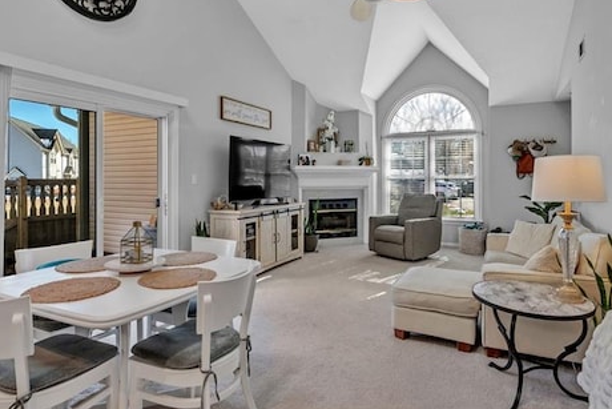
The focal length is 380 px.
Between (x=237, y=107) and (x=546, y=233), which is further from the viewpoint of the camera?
(x=237, y=107)

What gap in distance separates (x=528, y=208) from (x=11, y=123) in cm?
573

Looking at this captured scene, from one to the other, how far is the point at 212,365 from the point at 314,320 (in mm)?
1645

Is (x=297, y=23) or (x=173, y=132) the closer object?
(x=173, y=132)

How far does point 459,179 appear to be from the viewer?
6.61m

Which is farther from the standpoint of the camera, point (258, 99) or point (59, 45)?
point (258, 99)

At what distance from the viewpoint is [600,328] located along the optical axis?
1.65 meters

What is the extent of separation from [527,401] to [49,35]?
159 inches

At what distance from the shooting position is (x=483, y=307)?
8.43ft

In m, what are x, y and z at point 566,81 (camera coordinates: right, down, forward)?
(3.19, -1.50, 4.45)

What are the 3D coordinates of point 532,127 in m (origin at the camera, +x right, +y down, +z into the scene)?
(3.56, -1.22, 5.75)

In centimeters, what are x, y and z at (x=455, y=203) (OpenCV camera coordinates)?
(268, -4, 667)

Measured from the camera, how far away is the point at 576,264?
235cm

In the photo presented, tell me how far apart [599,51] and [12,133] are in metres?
4.49

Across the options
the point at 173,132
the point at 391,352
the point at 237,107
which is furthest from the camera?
the point at 237,107

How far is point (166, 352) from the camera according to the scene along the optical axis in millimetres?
1738

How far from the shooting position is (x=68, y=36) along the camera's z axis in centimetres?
300

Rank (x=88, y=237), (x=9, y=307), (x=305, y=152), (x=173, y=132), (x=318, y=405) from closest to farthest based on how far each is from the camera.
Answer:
1. (x=9, y=307)
2. (x=318, y=405)
3. (x=88, y=237)
4. (x=173, y=132)
5. (x=305, y=152)

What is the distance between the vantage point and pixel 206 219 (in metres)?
4.53

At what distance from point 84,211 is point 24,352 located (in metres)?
2.24

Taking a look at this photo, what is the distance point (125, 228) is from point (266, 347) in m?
2.12

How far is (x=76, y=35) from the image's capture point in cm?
306

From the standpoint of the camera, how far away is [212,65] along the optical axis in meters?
4.50
